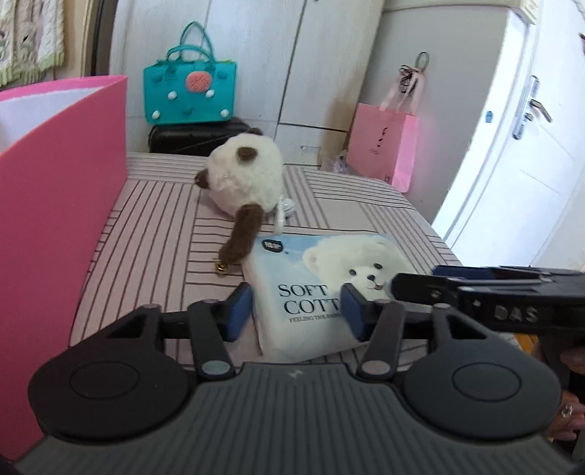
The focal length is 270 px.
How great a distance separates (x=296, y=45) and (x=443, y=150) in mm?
642

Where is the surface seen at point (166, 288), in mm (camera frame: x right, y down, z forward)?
(-80, 40, 155)

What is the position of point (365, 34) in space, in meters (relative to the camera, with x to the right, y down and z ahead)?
(0.294, -0.781, 0.887)

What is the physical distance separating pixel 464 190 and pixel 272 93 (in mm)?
750

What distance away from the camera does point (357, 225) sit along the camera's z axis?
269 millimetres

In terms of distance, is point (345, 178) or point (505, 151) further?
point (505, 151)

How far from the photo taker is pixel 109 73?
676 millimetres

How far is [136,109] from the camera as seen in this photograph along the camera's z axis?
79.9 centimetres

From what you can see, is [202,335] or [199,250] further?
[199,250]

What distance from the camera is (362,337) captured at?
104 mm

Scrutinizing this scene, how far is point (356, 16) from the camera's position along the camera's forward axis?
2.709ft

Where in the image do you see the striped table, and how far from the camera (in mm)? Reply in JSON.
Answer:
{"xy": [146, 249], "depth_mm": 176}

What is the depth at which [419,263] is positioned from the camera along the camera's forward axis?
23.9 cm

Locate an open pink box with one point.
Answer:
[55,204]

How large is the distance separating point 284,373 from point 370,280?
0.443ft

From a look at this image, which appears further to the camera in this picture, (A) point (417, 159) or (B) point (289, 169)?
(A) point (417, 159)

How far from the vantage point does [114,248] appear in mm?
167

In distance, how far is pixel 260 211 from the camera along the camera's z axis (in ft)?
0.651

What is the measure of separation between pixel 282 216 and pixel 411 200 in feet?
2.298

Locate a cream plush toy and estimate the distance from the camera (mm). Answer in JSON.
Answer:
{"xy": [245, 175], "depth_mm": 199}
